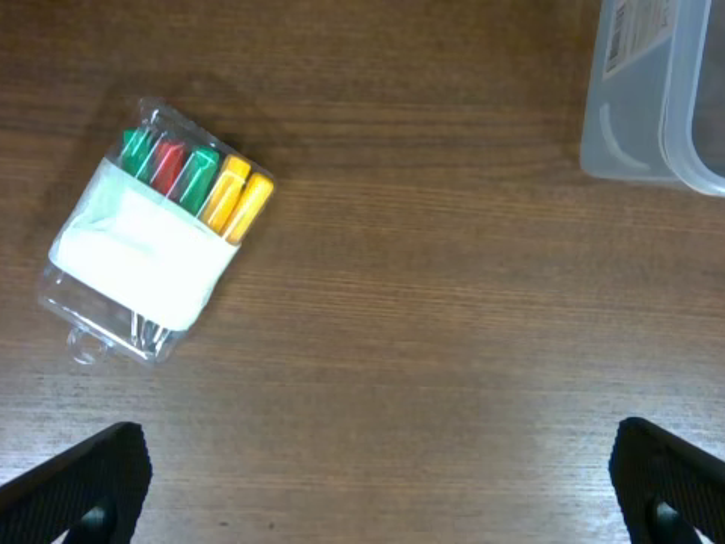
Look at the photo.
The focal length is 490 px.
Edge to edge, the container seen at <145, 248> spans 6.9cm.
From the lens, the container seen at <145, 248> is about 21.8cm away.
